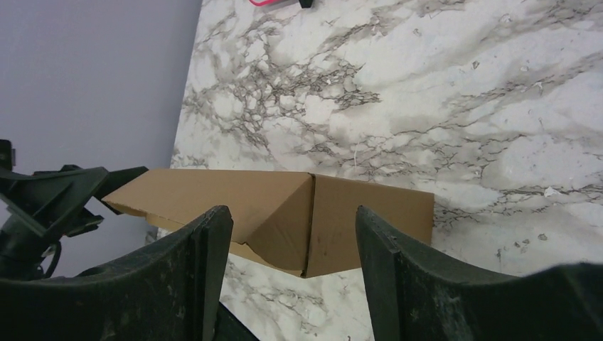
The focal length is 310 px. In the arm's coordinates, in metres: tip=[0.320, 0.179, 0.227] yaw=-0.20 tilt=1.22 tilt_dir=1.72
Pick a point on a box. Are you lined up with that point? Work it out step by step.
Box: pixel (294, 207)
Spot straight below the gripper: (447, 223)
Offset right in the picture ≈ -0.015 m
Offset up in the picture ≈ 0.004 m
Picture right, in the arm's axes = (cos(yaw), sin(yaw)) = (cos(-0.20), sin(-0.20)) = (0.980, -0.199)
Picture up, in the arm's axes = (-sin(yaw), cos(yaw)) = (0.199, 0.980)
Move = offset right * picture right + offset up * picture up = -0.015 * (0.980, -0.199) + 0.004 * (0.199, 0.980) = (-0.014, 0.007) m
Target = tip + move = (0.320, 0.179) + (-0.014, 0.007) = (0.306, 0.186) m
Distance to move = sqrt((-0.014)^2 + 0.007^2) = 0.016 m
Lined up (within 0.02 m)? 0.016 < 0.02, so yes
